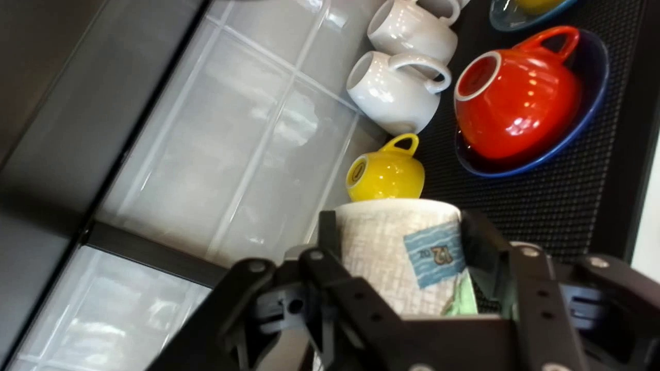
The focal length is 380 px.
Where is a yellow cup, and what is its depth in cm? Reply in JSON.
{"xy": [385, 173], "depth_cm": 41.5}
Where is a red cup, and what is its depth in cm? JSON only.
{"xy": [516, 93], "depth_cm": 28.1}
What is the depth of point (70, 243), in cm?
35.1
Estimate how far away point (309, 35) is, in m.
0.51
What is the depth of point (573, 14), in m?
0.34
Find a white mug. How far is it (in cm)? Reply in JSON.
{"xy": [393, 91], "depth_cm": 45.6}
